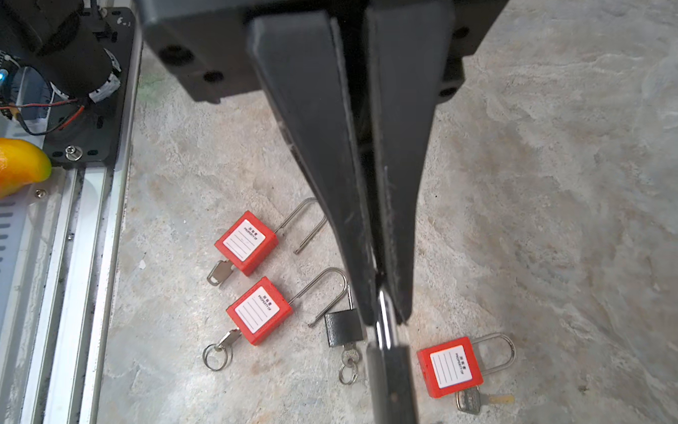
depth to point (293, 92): 0.083 m.
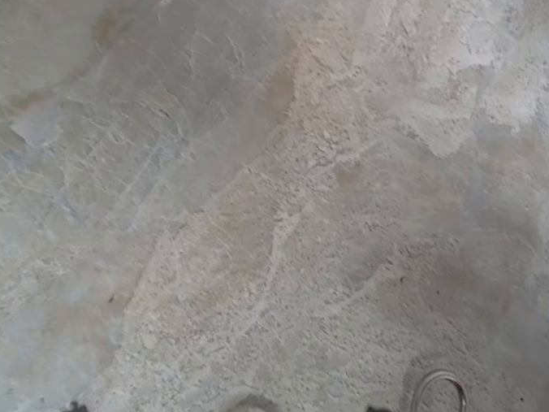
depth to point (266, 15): 0.222 m.
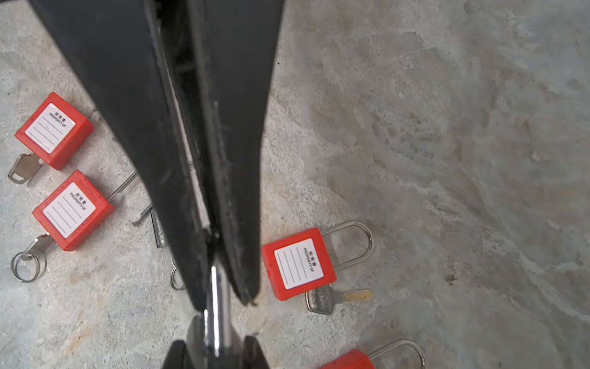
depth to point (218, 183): 0.066 m.
